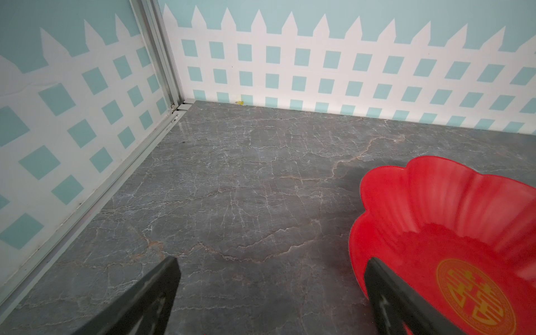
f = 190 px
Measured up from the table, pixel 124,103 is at 33 mm.
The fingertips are 101 mm off the table.
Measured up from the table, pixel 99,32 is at 134 mm.
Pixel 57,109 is 72 mm above the table.
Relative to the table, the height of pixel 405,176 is 45 mm.
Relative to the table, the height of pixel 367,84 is 47 mm.
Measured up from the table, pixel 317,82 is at 43 mm.
